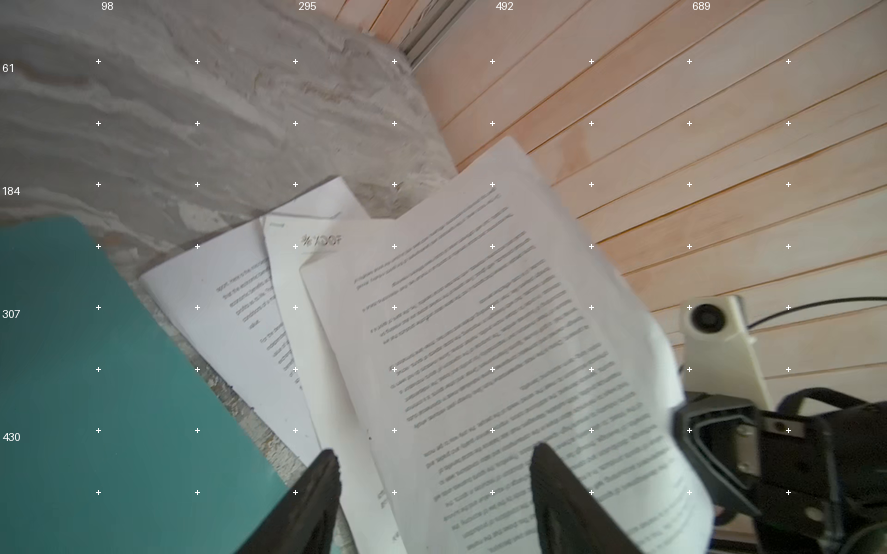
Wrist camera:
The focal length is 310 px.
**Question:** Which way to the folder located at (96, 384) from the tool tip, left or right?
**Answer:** Left.

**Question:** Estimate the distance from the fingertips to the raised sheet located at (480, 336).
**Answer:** ~13.1 cm.

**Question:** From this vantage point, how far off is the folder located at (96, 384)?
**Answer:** ~16.3 cm.

